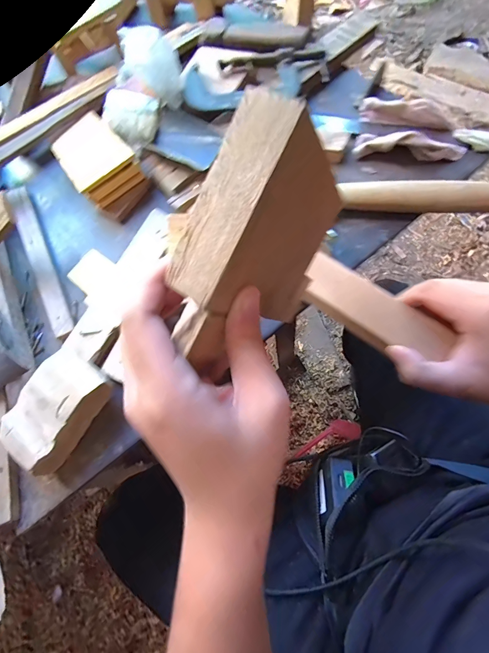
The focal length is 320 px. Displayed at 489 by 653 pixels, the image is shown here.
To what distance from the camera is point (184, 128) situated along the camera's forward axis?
1.359ft

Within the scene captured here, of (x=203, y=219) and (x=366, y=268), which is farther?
(x=366, y=268)

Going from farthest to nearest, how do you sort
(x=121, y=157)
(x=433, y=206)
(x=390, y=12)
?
(x=390, y=12) > (x=121, y=157) > (x=433, y=206)

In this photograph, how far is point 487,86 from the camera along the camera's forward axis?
4.709 feet

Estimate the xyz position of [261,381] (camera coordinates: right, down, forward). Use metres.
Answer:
(0.009, 0.028, 0.162)

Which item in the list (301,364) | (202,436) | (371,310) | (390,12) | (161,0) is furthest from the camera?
(390,12)

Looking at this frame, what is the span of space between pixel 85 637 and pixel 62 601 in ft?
0.33

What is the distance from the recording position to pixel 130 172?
400mm

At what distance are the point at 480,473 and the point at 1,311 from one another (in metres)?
0.58

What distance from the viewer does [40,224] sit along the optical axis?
16.37 inches

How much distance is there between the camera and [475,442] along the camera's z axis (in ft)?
1.34

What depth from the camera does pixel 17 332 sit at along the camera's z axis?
347mm

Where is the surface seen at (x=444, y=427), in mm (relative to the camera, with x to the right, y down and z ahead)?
(266, 134, 425)

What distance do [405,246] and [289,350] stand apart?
0.61 meters

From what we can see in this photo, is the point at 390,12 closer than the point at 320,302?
No

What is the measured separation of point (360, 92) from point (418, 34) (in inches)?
75.09

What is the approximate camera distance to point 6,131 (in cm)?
43.6

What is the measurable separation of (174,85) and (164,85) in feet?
0.06

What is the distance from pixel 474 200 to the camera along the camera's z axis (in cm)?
33.8

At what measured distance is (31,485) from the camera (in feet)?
1.01

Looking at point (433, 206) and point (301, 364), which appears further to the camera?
point (301, 364)

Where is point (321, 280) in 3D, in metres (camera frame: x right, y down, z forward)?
(0.071, -0.042, 0.295)

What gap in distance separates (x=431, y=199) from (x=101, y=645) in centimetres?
113.7
